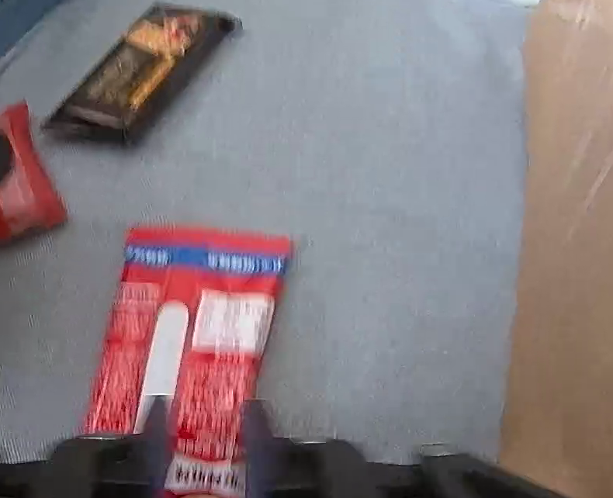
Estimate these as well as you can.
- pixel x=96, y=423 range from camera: 0.178 m.
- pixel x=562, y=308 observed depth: 0.165 m.
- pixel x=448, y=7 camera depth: 0.338 m.
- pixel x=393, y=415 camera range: 0.195 m.
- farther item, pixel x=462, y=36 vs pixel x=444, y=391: Pixel x=462, y=36.
